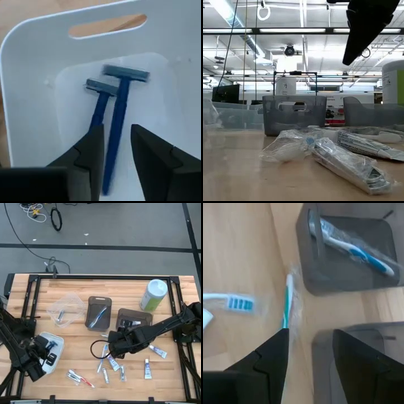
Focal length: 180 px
Work out which of point (377, 303) and the wrapped toothbrush near (286, 306) is closer to the camera. Reply in plain English.
The wrapped toothbrush near (286, 306) is the nearer one.

Work out which of point (229, 327) and point (343, 325) is closer to the camera. Reply in plain English.
Point (229, 327) is the nearer one.

Work out which of point (333, 385) and point (218, 291) is closer to the camera. Reply in plain English.
Point (218, 291) is the nearer one.

In this image, is point (241, 245) over 100 millimeters away from the camera? (Y/N)
Y

What depth does the camera see point (206, 266) at, in millimeters? Reply in plain English.
About 213 millimeters from the camera.

Based on this photo, what's the distance between point (377, 303) and the wrapped toothbrush near (286, 306), in millimeters? Reply in plain English.
About 150 millimeters.

